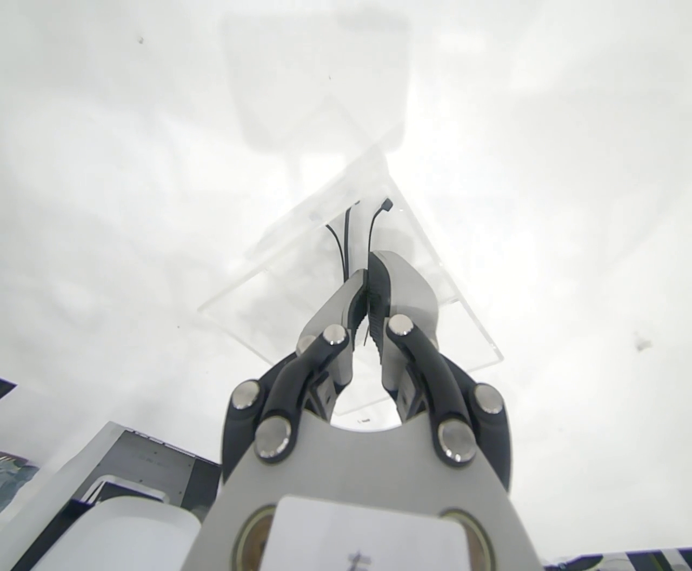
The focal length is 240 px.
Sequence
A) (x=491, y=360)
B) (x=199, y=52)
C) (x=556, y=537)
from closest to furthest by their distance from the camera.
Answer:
(x=199, y=52)
(x=491, y=360)
(x=556, y=537)

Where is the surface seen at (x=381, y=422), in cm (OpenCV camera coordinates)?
(1.4, 13.7, 21.3)

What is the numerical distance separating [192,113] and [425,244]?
0.115m

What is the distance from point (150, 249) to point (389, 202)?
0.131 metres

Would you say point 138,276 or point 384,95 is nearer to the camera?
point 384,95

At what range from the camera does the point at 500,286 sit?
0.437 feet

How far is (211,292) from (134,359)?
4.14 inches

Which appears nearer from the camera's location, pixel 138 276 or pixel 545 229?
pixel 545 229

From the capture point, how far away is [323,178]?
0.108 metres

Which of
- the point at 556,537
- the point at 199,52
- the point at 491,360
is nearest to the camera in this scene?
the point at 199,52

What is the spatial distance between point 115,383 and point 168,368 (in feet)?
0.196

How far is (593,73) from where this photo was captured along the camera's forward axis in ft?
0.280

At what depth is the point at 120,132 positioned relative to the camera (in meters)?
0.102

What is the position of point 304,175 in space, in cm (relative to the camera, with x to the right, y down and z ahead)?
(-2.8, -4.1, 10.8)

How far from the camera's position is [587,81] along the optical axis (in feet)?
0.284

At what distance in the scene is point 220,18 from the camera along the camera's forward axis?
8.2cm

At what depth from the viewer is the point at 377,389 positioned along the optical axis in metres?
0.188

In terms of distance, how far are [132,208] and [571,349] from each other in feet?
0.864

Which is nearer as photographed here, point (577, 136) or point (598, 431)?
point (577, 136)

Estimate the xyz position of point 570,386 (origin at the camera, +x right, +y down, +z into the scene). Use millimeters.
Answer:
(148, 87, 175)

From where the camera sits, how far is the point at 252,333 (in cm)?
16.3

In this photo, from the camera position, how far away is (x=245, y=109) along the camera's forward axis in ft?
0.314

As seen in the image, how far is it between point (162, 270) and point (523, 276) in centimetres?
20.2
